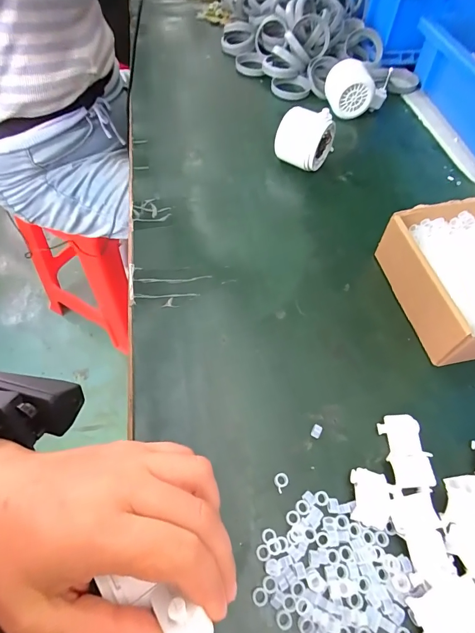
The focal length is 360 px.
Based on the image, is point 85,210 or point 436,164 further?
point 85,210

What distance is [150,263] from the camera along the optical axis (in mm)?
342

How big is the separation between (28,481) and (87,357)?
3.470 feet

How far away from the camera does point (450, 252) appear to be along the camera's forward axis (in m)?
0.349

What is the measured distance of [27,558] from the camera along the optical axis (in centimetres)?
15.7

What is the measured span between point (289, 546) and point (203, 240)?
0.268 m

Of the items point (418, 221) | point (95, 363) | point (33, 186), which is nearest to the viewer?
point (418, 221)

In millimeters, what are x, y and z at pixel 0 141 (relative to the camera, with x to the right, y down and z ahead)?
(-394, -292, 607)

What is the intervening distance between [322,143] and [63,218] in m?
0.516

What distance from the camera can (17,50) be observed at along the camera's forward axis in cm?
51.4

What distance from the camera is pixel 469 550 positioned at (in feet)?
0.750

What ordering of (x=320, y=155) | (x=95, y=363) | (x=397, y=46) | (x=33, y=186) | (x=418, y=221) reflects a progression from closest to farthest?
1. (x=418, y=221)
2. (x=320, y=155)
3. (x=397, y=46)
4. (x=33, y=186)
5. (x=95, y=363)

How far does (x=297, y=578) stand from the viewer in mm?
217

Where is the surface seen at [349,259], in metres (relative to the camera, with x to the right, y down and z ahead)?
(0.113, -0.058, 0.368)

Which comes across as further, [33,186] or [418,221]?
[33,186]

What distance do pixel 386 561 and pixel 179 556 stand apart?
0.476 feet

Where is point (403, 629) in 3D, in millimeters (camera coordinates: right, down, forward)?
(95, 179, 208)

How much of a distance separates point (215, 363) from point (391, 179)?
0.325m

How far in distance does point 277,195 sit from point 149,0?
0.608 metres

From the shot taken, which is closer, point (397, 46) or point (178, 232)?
point (178, 232)

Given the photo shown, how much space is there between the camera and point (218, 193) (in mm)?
406

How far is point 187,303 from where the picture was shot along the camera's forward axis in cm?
32.7

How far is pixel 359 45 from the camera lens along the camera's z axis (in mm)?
608
